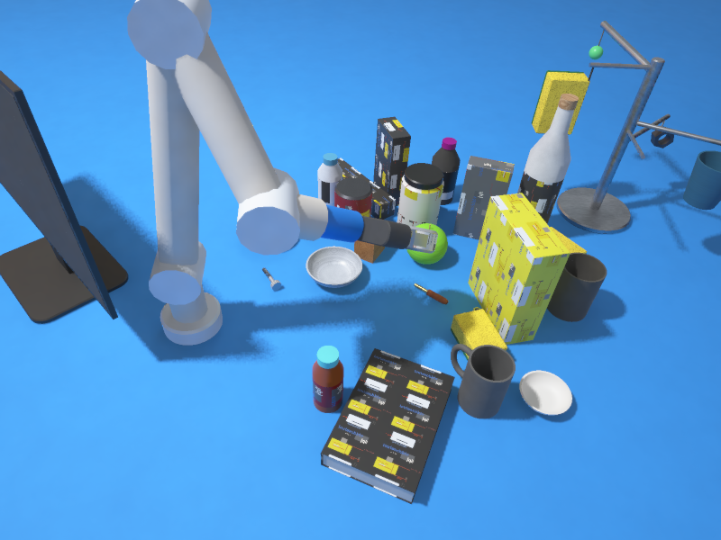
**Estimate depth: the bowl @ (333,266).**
39.1 inches

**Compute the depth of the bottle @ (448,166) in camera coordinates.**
42.9 inches

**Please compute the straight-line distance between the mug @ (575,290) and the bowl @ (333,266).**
17.0 inches

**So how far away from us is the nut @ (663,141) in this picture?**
44.5 inches

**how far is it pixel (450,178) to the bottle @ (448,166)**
1.2 inches

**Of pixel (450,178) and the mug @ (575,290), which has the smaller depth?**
The mug @ (575,290)

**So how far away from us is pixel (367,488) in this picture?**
27.1 inches

